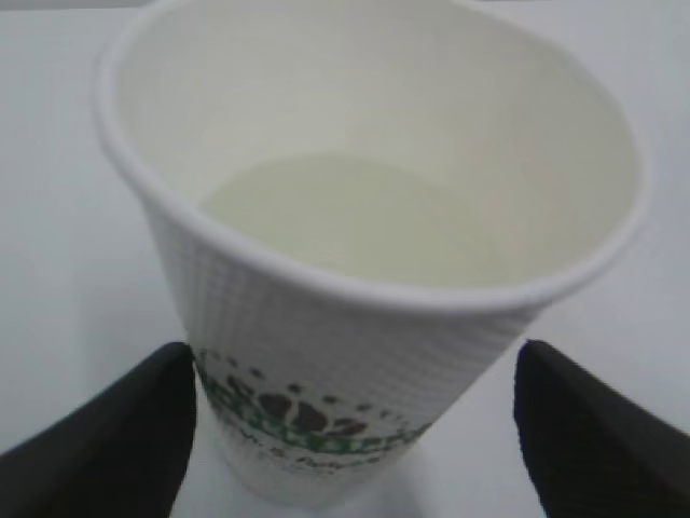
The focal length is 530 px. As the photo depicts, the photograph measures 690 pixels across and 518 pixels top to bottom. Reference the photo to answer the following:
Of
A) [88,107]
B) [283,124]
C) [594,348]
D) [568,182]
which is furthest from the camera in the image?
[88,107]

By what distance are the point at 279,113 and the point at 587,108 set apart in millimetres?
65

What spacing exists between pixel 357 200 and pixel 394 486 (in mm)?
88

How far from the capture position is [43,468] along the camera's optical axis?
0.07 m

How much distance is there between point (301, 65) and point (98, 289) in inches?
4.78

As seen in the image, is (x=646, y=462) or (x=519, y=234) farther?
(x=519, y=234)

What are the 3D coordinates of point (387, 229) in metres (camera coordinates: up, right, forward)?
(0.003, 0.011, 0.142)

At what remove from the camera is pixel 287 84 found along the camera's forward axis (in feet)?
0.40

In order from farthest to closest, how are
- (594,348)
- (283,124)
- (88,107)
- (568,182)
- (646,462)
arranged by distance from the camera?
(88,107) → (594,348) → (283,124) → (568,182) → (646,462)

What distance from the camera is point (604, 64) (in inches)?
15.55

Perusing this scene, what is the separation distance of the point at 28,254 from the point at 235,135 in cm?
12.6

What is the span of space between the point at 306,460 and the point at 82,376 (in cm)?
9.4

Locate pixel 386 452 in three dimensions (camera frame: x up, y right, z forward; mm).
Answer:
(-45, 9, 113)

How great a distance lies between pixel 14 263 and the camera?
0.636ft

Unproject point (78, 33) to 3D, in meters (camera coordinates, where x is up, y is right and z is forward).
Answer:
(0.119, -0.153, 0.307)

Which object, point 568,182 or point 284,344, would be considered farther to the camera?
point 568,182

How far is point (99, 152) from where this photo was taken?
242 millimetres

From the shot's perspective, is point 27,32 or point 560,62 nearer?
point 560,62

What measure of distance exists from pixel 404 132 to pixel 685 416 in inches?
6.04

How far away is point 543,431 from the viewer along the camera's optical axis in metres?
0.10

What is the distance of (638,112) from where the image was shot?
0.35 meters

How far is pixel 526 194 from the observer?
0.370ft

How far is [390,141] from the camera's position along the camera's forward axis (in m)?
0.14
